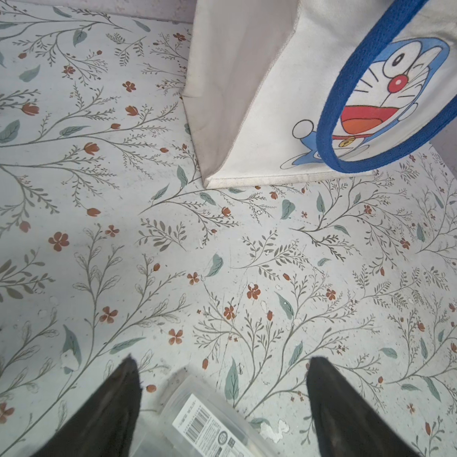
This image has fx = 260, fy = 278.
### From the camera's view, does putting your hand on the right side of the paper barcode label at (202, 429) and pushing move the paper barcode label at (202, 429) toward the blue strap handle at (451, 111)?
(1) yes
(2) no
(2)

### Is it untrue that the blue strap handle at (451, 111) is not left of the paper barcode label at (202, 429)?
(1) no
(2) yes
(1)

